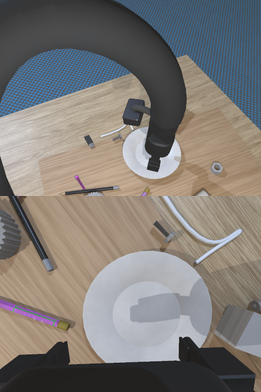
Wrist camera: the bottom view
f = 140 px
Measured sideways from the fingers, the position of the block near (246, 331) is 128 mm right.
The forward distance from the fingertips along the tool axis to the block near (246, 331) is 37 mm.
